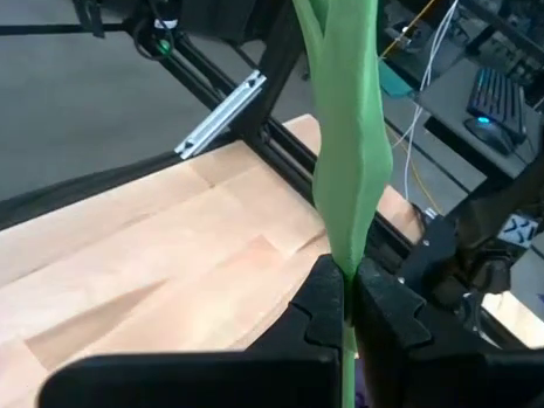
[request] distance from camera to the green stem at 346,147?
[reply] around 96 millimetres
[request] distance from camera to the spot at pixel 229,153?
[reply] around 553 millimetres
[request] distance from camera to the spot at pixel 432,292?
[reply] around 477 millimetres
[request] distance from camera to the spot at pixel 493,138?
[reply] around 803 millimetres
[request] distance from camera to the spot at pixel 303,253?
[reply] around 480 millimetres
